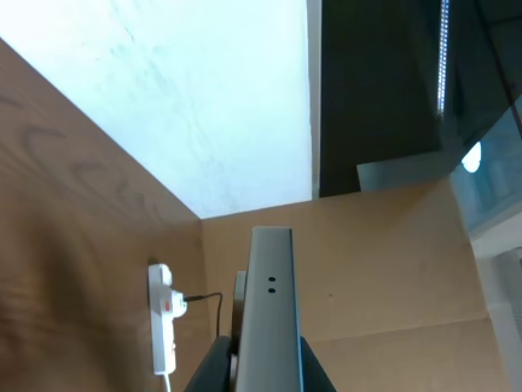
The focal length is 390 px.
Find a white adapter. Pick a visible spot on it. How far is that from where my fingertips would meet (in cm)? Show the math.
Where the fingertips would meet: pixel (258, 357), depth ≈ 9.5 cm
White adapter: pixel (167, 300), depth ≈ 74.0 cm
Forward = object depth − fingertip depth = 74.0 − 9.5 = 64.5 cm
Right of the fingertips ≈ -17.9 cm
Down from the fingertips ≈ 12.2 cm
Total distance = √(forward² + right² + down²) = √(64.5² + (-17.9)² + 12.2²) = 68.0 cm
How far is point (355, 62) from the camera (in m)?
0.655
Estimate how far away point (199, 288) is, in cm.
112.8
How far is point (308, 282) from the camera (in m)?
1.138
